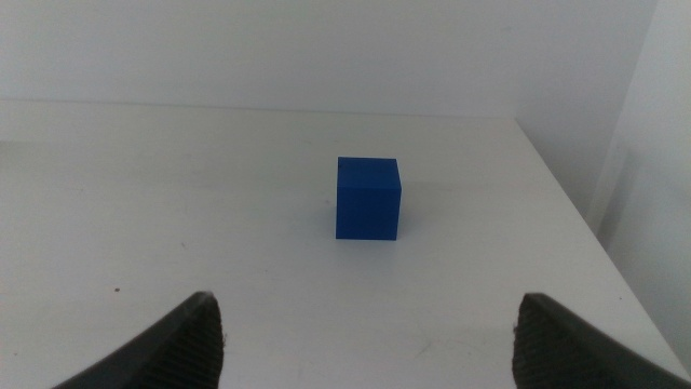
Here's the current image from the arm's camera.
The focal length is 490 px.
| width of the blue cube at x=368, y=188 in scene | 4.9 cm |
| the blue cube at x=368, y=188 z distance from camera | 37.5 cm |
